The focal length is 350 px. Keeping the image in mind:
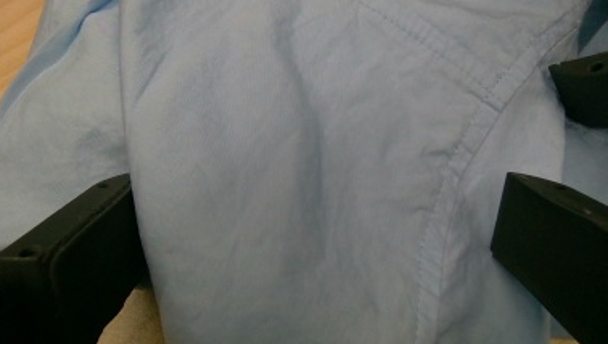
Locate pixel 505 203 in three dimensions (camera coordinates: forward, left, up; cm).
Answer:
(8.2, -4.7, -0.7)

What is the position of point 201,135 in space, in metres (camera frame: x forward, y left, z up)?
(0.086, 0.026, 0.009)

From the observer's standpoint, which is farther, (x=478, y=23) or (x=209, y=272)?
(x=478, y=23)

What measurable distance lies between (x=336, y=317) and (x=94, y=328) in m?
0.05

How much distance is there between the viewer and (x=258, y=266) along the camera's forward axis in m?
0.08

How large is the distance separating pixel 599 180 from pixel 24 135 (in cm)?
15.7

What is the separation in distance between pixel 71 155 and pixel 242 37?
0.06 m

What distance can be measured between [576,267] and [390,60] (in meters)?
0.07

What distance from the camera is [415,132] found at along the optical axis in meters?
0.10

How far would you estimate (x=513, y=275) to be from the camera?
85 mm

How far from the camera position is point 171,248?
78mm

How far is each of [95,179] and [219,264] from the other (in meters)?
0.04

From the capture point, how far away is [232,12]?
10.2cm

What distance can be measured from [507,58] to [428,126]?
36mm

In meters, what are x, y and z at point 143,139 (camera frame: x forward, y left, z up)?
(0.083, 0.039, 0.008)

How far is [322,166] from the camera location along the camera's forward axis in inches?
3.61

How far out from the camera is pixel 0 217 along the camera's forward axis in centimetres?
8.8

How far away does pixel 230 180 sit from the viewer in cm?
8.5

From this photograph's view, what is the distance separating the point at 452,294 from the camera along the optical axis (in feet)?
0.27
